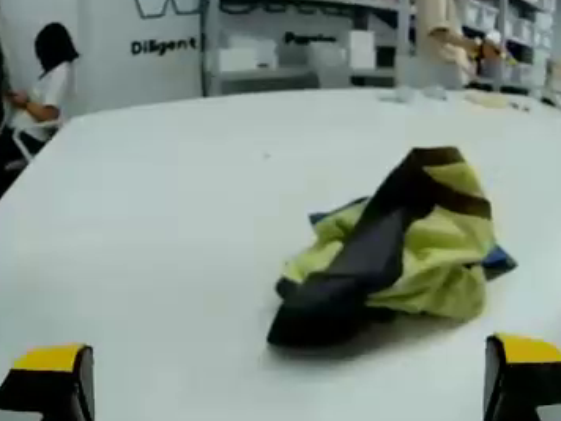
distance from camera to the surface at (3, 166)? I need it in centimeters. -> about 142 centimeters
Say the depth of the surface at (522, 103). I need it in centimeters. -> about 134 centimeters
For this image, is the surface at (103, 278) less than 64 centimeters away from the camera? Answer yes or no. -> yes
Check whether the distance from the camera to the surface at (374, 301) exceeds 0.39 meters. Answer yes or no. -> no
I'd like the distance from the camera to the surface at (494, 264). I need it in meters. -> about 0.30 meters
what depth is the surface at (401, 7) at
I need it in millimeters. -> about 2177 millimeters
